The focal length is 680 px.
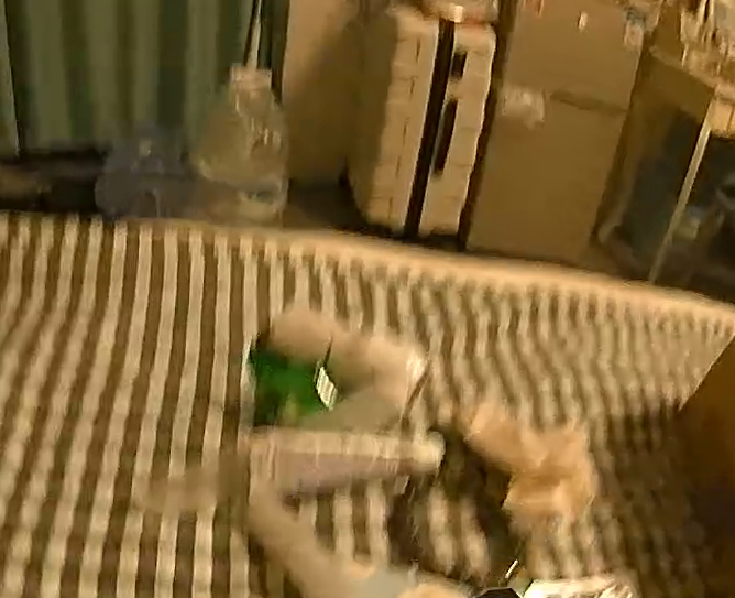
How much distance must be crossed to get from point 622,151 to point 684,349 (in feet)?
5.761

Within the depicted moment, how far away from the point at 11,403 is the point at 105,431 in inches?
2.39

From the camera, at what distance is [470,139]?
5.673 ft

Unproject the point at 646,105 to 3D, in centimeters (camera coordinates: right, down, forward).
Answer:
(92.7, -63.3, 200.8)

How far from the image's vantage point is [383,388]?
398mm

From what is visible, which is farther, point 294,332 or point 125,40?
point 125,40

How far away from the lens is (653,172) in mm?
2031

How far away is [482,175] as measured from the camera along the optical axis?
5.884ft

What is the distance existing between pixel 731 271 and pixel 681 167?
1.069 ft

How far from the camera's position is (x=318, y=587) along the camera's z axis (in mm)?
294

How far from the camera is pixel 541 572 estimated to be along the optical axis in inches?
13.62

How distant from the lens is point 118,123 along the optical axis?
6.590 feet

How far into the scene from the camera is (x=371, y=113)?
5.825ft

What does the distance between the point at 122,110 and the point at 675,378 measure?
6.272ft

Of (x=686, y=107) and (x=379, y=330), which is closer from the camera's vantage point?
(x=379, y=330)

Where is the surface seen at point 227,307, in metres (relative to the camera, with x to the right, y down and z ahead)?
(-0.095, 0.006, 0.453)

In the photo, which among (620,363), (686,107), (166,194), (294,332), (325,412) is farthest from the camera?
(686,107)

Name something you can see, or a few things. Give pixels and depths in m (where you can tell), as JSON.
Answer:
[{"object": "small fridge", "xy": [559, 117], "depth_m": 1.728}, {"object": "white suitcase", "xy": [421, 117], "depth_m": 1.677}, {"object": "water jug", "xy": [240, 147]}]
